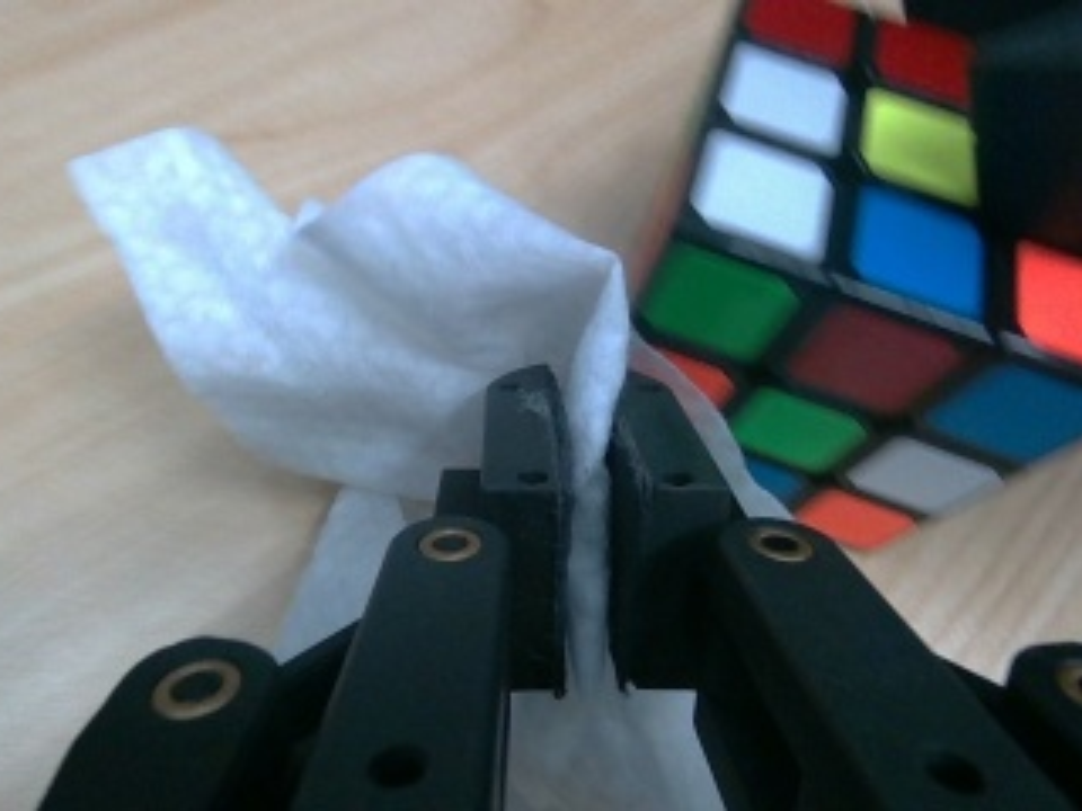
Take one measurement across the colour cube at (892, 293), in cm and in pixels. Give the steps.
Physical size ≈ 6.3 cm
Opposite edges: (715, 88), (1037, 462)
Size in the image = √((1037 - 715)² + (462 - 88)²) = 494 px
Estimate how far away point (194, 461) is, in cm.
11.9
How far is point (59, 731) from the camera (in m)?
0.099
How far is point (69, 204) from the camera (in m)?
0.140
